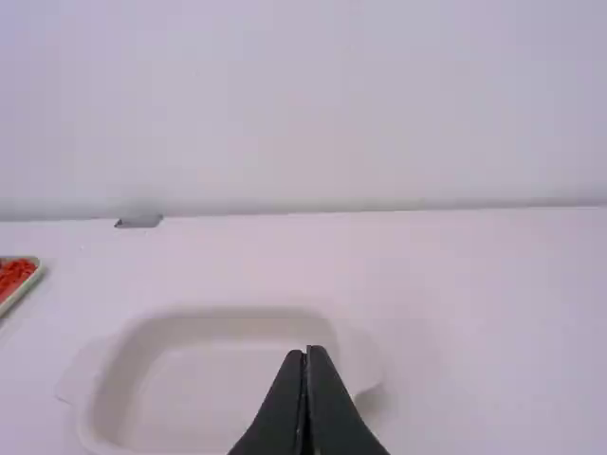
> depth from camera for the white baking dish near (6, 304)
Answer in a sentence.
I'd estimate 15.4 inches.
